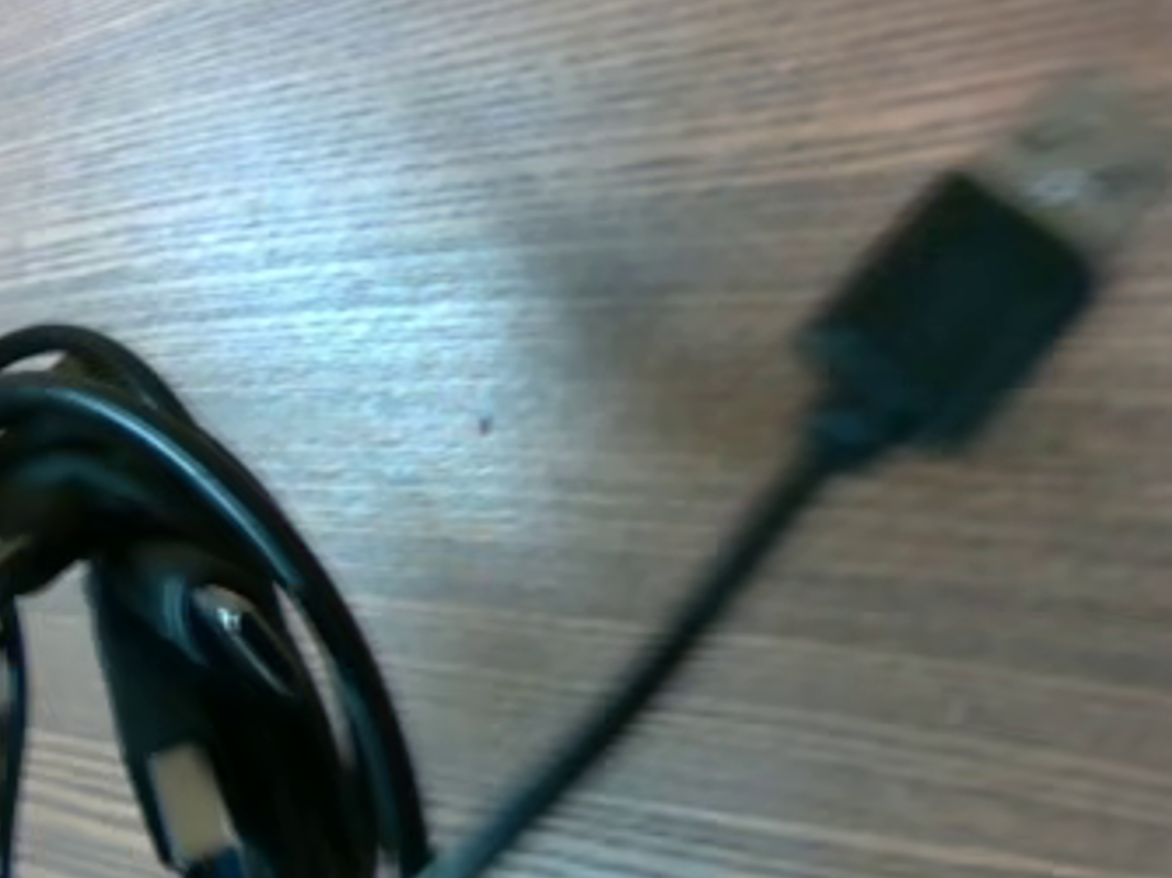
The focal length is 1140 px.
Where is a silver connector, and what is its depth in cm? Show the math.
Pixel: (1079, 166)
Opposite edges: (1029, 112), (1135, 219)
Span in pixels = √((1135 - 1029)² + (219 - 112)²) = 151 px
True span ≈ 2.4 cm
Distance from the camera = focal length · true span / span in pixels = 1140 · 2.4 / 151 = 18.1 cm
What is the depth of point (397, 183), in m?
0.248
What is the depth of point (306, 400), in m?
0.265
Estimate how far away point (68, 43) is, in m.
0.297
